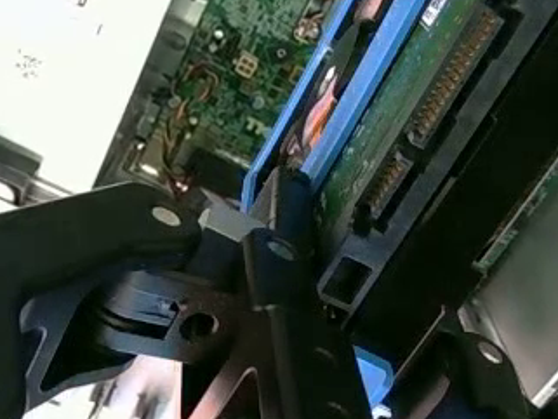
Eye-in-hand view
Camera distance of the point at (205,252) in m?
0.118

Is it the case that the point at (32,98) is closer to the camera than the point at (531,305)? Yes or no?
yes

I'm checking: the point at (11,400) further than 0.16 metres from the camera? Yes or no?
no

